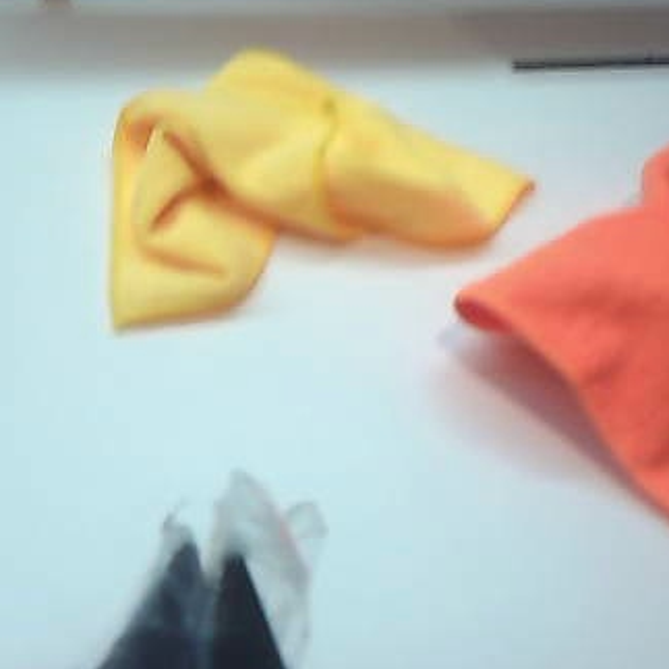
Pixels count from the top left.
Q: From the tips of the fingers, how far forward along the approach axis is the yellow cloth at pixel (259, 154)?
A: 38.6 cm
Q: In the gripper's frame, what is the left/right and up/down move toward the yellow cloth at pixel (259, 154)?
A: 1.4 cm to the left / 13.6 cm down
